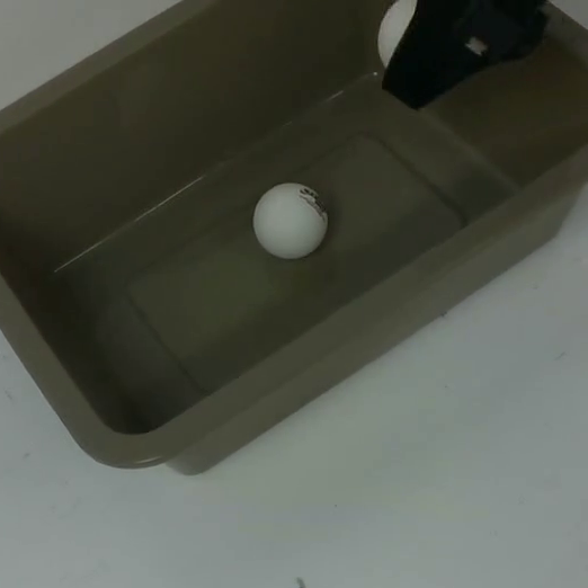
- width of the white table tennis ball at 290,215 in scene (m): 0.039
